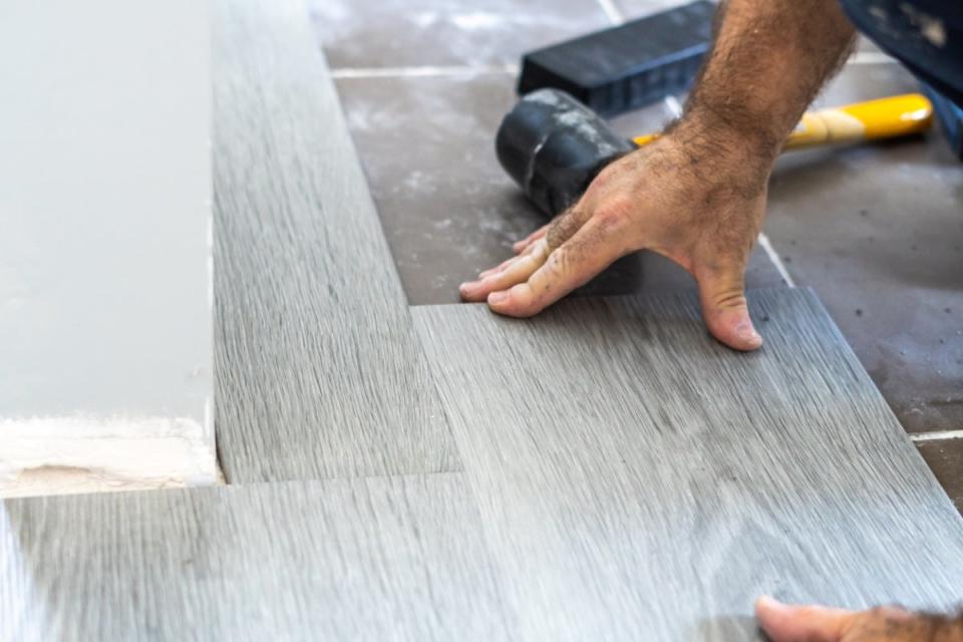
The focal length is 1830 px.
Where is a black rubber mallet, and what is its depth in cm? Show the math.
Position in the image: (588, 143)
Edge pixels: (498, 152), (931, 116)
Span in the image = √((931 - 498)² + (152 - 116)²) = 434 px
Real span ≈ 26.9 cm
Distance = focal length × real span / span in the image = 1830 × 26.9 / 434 = 113.4 cm
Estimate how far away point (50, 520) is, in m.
0.901
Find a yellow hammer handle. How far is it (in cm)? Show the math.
Position in the image: (856, 121)
Edge pixels: (639, 145), (932, 113)
Span in the image = √((932 - 639)² + (145 - 113)²) = 295 px
Real span ≈ 19.8 cm
Distance = focal length × real span / span in the image = 1830 × 19.8 / 295 = 122.8 cm
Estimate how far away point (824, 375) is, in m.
1.032
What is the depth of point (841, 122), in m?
1.214
